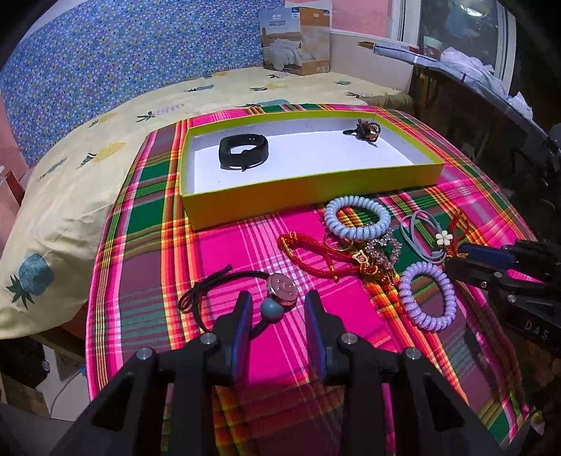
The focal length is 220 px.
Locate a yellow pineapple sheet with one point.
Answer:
[86, 157]

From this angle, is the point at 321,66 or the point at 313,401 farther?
the point at 321,66

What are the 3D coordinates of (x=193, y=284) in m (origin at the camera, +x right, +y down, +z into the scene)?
(-0.056, 0.036, 0.129)

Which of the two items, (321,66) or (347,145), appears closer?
(347,145)

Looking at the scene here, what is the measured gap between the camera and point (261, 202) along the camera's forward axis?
6.28 inches

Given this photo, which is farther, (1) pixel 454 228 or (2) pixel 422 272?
(1) pixel 454 228

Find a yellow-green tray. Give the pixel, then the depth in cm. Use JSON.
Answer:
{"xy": [309, 190], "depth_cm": 16.4}

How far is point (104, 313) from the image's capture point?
0.350 ft

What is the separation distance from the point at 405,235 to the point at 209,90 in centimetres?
107.4

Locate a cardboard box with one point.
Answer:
(296, 42)

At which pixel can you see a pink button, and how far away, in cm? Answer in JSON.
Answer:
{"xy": [282, 289], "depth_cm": 11.8}

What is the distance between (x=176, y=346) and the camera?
10.1 centimetres

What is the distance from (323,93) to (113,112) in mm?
1065

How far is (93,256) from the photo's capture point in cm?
31.0

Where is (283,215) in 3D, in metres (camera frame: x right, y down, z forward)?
(0.003, -0.010, 0.173)

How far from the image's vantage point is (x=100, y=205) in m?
0.309

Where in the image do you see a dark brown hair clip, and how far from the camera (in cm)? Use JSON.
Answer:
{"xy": [365, 130], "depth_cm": 26.5}

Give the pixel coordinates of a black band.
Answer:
(243, 151)

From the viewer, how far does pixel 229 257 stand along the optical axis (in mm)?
145

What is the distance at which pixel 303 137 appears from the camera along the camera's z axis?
27.2cm

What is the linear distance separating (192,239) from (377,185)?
0.166 m

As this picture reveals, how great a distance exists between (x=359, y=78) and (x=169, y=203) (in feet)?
5.001

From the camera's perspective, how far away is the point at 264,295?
0.127 meters
